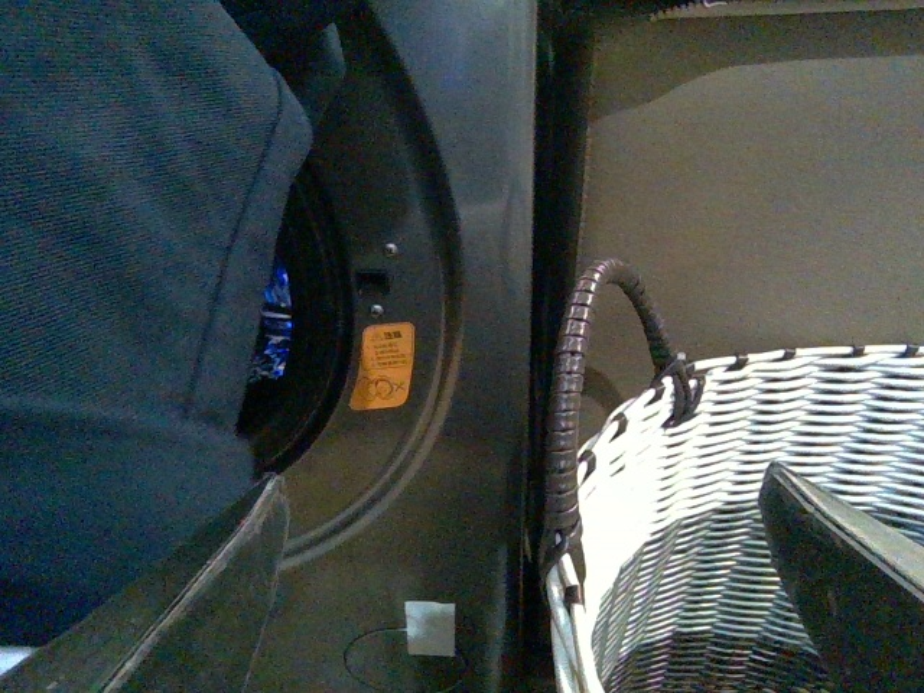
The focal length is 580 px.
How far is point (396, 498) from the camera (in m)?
0.41
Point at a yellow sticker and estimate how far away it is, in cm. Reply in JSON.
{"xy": [383, 368], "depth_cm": 35.5}
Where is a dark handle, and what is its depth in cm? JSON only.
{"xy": [578, 391], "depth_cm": 20.0}
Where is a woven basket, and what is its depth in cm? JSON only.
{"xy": [693, 478], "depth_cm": 36.1}
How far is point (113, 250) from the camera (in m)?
0.12
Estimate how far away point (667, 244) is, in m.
0.32
